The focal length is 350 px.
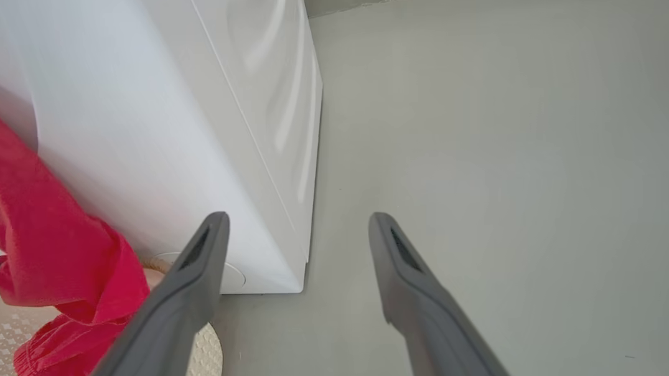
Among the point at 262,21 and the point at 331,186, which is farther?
the point at 331,186

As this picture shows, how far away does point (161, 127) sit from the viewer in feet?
0.733

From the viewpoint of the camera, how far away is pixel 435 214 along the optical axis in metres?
0.499

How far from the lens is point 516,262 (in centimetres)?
43.7

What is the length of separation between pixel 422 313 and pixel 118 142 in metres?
0.242

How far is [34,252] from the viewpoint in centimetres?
23.0

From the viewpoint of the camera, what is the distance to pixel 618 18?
0.716m

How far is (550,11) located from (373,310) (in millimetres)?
733

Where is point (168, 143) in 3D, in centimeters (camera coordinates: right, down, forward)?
(-11.6, -3.2, 23.4)

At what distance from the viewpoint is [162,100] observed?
20.6cm

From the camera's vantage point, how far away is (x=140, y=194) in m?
0.280

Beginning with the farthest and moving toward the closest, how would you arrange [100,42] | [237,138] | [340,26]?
[340,26] → [237,138] → [100,42]

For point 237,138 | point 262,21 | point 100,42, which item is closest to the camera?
point 100,42

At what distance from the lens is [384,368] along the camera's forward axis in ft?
1.246

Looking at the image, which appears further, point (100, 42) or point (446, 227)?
point (446, 227)

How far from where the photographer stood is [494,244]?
457 millimetres

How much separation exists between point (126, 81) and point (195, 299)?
0.177 m

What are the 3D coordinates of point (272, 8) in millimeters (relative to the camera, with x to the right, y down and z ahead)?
(-70, -201, 390)

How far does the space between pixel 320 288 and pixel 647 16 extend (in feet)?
2.575

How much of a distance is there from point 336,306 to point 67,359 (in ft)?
0.944

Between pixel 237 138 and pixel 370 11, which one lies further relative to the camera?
pixel 370 11

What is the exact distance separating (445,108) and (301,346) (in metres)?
0.456

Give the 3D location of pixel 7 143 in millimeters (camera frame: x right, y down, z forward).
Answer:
(-234, -33, 222)
